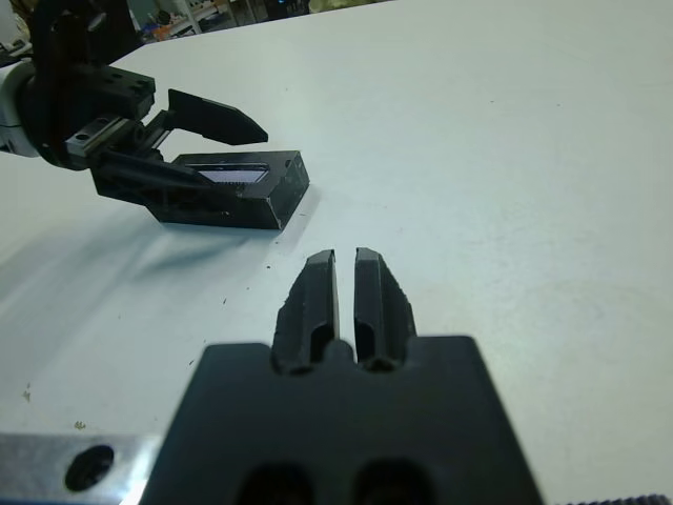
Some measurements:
(1) The spot at column 90, row 132 or the spot at column 255, row 76: which one is nearer the camera?
Solution: The spot at column 90, row 132.
(2) Estimate depth: the spot at column 378, row 166.
Solution: ~237 mm.
(3) For the log: distance between the spot at column 239, row 246 and the lid @ column 240, row 167?
Solution: ~62 mm.
